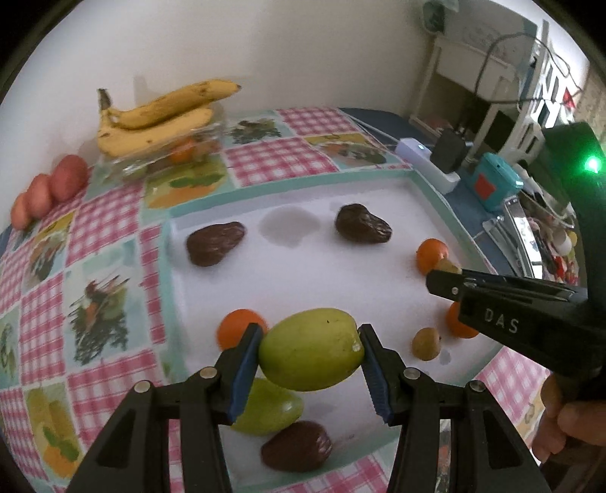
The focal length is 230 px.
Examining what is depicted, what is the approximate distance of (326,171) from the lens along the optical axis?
269 millimetres

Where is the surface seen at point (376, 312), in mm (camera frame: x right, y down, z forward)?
(58, 39, 187)

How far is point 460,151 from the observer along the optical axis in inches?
9.78

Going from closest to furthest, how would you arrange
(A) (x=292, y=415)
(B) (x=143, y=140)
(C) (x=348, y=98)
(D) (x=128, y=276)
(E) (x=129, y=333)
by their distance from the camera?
(A) (x=292, y=415), (E) (x=129, y=333), (D) (x=128, y=276), (B) (x=143, y=140), (C) (x=348, y=98)

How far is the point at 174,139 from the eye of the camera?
21.8cm

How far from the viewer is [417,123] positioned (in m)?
0.48

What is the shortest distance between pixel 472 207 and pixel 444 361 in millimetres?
270

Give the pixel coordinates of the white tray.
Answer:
(436, 186)

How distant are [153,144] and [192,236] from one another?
154mm

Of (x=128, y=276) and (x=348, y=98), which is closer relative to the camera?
(x=128, y=276)

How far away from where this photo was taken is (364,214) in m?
0.20

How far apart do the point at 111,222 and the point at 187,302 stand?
161 millimetres

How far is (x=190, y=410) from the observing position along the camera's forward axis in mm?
54

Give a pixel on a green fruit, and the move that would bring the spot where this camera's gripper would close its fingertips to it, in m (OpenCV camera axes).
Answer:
(310, 349), offset (0.002, -0.001, -0.039)

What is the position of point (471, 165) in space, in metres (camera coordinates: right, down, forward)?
(0.380, -0.233, 0.402)

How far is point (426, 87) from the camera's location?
1.318ft

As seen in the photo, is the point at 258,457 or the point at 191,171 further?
the point at 191,171

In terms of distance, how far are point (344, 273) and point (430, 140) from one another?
453 millimetres

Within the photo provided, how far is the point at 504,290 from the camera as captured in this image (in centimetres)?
8.1
